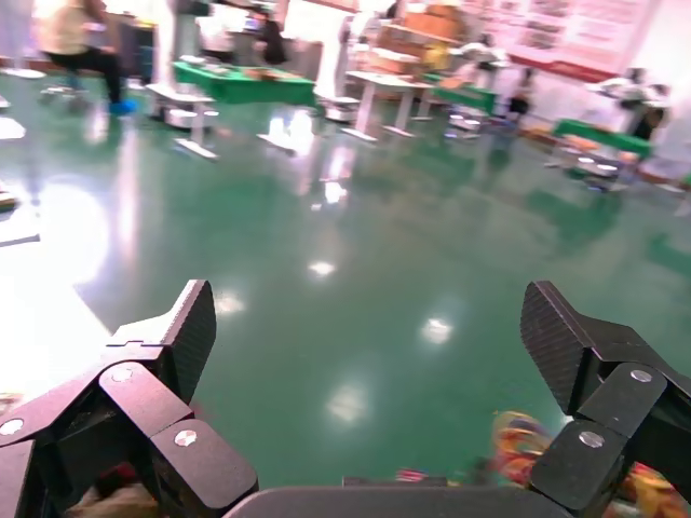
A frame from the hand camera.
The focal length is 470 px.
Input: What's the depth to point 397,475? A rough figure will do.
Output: 1.4 meters.
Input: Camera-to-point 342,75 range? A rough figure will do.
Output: It's about 4.8 meters away.
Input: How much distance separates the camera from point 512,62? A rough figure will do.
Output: Somewhere near 5.5 meters.
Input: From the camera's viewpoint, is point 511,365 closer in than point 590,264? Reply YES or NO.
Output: YES.
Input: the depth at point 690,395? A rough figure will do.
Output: 0.1 meters from the camera.
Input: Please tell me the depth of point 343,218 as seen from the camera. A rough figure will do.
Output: Roughly 2.8 meters.
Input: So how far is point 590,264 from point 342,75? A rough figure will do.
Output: I get 3.1 meters.
